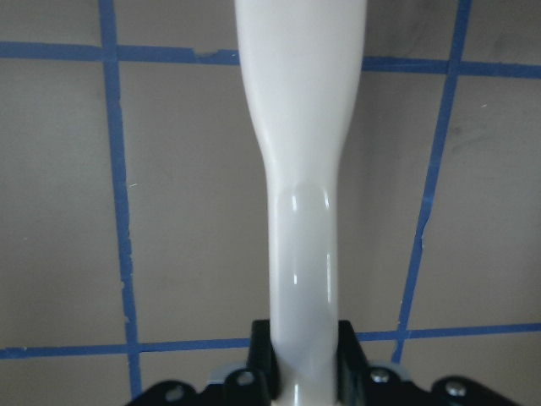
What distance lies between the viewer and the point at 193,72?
27.1 cm

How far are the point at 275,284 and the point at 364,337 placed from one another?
283mm

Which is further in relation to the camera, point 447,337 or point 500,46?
point 447,337

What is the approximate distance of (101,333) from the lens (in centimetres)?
33.4

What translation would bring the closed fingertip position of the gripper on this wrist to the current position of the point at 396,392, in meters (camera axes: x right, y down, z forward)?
(0.022, -0.008, -0.054)

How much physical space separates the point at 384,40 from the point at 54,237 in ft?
0.941

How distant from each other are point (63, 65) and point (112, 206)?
0.103 meters

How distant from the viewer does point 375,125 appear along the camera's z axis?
301mm

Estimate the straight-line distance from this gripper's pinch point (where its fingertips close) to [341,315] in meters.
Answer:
0.210

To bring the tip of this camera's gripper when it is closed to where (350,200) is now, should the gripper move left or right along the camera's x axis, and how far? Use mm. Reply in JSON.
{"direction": "right", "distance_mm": 51}

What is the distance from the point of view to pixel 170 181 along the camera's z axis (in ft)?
0.970

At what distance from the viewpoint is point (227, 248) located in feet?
1.053

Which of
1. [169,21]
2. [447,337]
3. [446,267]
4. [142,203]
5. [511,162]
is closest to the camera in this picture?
[169,21]

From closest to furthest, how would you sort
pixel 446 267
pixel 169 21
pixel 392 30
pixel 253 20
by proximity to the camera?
pixel 253 20, pixel 169 21, pixel 392 30, pixel 446 267

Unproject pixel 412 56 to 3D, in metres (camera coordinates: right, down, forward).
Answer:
(0.100, -0.106, 0.287)

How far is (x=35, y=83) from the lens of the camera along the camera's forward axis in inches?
10.28

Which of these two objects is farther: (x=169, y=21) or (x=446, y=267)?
(x=446, y=267)

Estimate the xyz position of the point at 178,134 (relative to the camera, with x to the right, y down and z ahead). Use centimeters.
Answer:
(-7.0, -4.8, 28.5)

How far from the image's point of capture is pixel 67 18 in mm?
251

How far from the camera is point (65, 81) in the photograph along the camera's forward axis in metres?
0.263

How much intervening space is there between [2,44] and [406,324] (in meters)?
0.391

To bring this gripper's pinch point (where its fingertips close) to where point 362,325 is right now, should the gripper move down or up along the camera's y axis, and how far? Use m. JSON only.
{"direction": "down", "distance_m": 0.057}

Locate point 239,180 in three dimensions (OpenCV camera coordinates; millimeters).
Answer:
(-28, -15, 302)

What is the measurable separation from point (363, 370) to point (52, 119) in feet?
0.852

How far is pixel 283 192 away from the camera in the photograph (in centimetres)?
11.7

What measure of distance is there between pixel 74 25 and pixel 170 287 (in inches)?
8.05

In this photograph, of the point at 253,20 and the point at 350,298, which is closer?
the point at 253,20
